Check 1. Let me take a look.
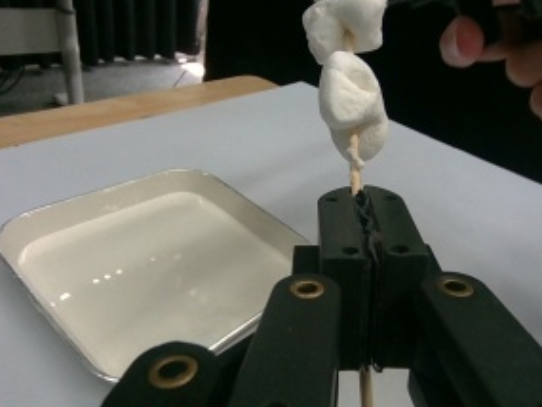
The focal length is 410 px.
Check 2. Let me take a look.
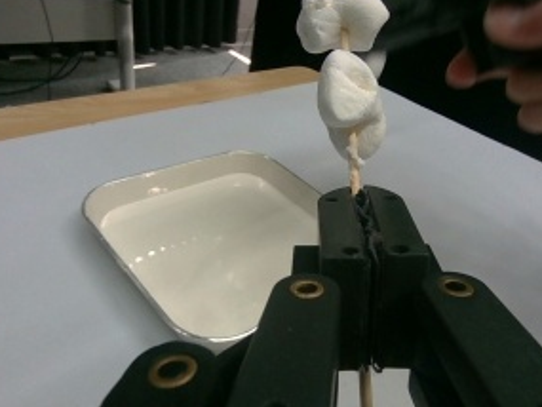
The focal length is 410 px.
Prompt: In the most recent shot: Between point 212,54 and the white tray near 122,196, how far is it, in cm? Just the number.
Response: 226.3

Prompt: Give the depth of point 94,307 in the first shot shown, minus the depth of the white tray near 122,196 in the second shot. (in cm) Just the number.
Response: -5.6

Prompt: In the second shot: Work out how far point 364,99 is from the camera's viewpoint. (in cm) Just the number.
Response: 9.3

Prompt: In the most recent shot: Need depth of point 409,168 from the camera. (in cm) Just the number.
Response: 41.7

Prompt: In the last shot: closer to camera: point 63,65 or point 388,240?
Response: point 388,240

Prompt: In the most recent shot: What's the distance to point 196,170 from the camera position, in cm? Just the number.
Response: 33.0

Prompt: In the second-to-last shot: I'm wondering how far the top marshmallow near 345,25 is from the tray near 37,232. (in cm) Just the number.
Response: 24.2

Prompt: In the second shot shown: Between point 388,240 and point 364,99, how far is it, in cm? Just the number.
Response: 3.4

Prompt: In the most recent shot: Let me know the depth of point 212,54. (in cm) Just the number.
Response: 238.7

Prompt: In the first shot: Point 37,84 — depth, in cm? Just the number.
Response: 190.0

